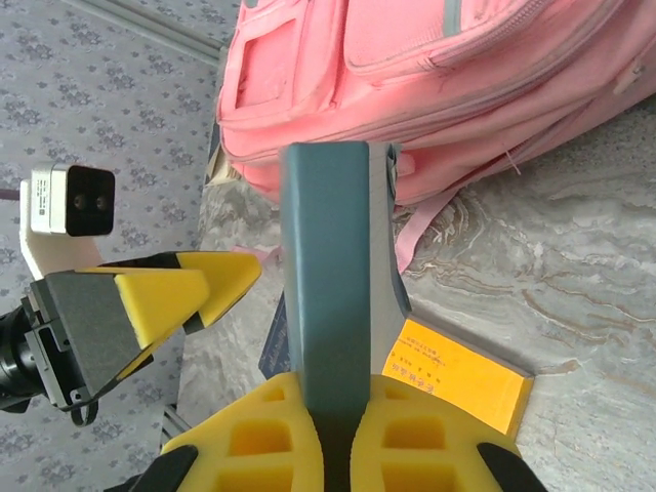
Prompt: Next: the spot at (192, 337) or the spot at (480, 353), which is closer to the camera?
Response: spot at (480, 353)

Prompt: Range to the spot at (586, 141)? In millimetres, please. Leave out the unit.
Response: 236

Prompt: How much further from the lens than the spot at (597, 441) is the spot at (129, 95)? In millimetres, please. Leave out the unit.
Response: 537

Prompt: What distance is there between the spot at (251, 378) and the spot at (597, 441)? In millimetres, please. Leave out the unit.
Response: 392

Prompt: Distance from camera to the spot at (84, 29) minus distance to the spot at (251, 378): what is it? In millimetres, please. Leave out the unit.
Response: 195

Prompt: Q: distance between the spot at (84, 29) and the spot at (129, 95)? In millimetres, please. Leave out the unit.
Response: 127

